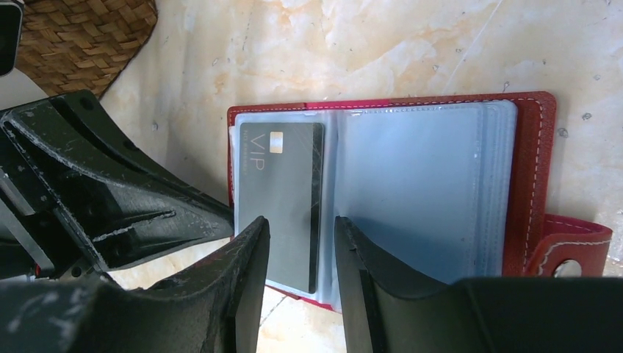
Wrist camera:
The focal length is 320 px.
toward the red card holder at pixel (548, 239), the camera-relative depth direction for the woven basket at pixel (85, 36): closer
The gripper lines up with the woven basket at pixel (85, 36) by moving to the left.
The sideways direction that takes the gripper away from the red card holder at pixel (548, 239) is left.
In this shot, the vertical image direction of the red card holder at pixel (548, 239) with respect to the woven basket at pixel (85, 36) is down.
